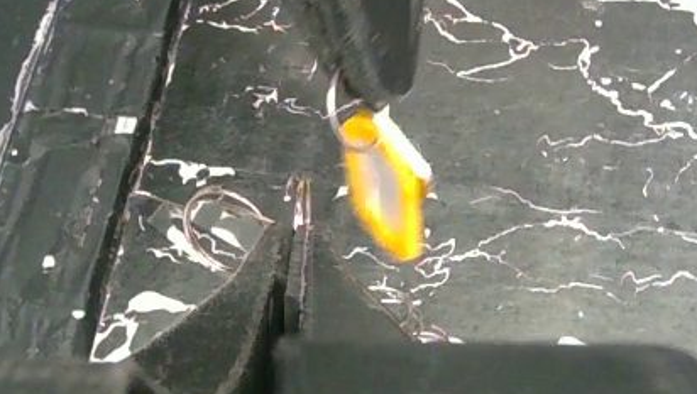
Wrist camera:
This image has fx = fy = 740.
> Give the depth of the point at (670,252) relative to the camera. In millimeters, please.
About 320mm.
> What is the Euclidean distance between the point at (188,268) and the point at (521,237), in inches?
About 5.9in.
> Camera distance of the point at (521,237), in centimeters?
About 32.7cm.
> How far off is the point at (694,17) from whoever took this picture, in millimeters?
About 355mm.
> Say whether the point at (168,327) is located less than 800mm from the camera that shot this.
Yes.
